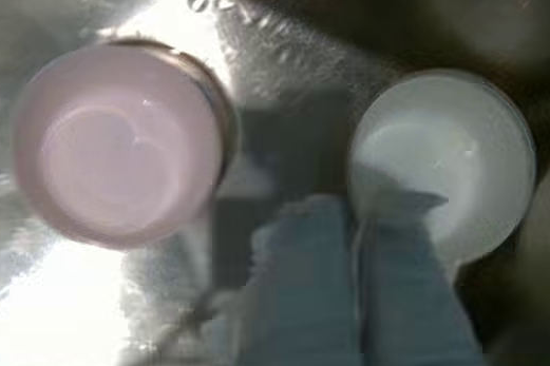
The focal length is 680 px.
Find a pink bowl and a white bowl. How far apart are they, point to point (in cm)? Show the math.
Pink bowl: pixel (119, 143), depth: about 41.5 cm
White bowl: pixel (442, 155), depth: about 43.5 cm
Offset across the image: about 20.4 cm
Depth offset = 43.5 - 41.5 = 2.0 cm
Straight-line distance = sqrt(offset across the image^2 + depth offset^2) = sqrt(20.4^2 + 2.0^2) = 20.5 cm
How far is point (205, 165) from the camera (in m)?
0.423
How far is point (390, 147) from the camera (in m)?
0.432
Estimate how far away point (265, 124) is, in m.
0.438
